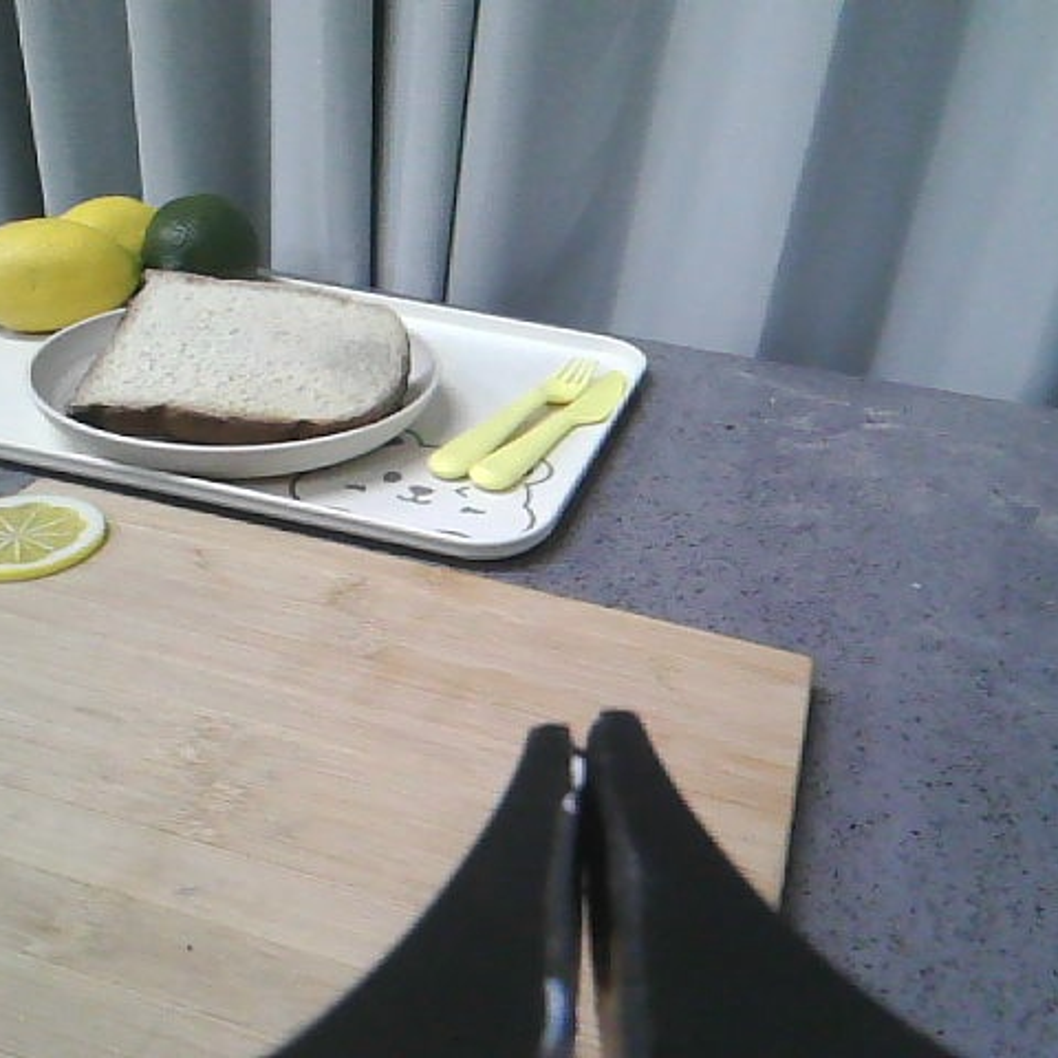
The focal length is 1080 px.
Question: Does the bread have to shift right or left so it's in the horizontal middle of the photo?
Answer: right

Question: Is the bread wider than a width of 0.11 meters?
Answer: yes

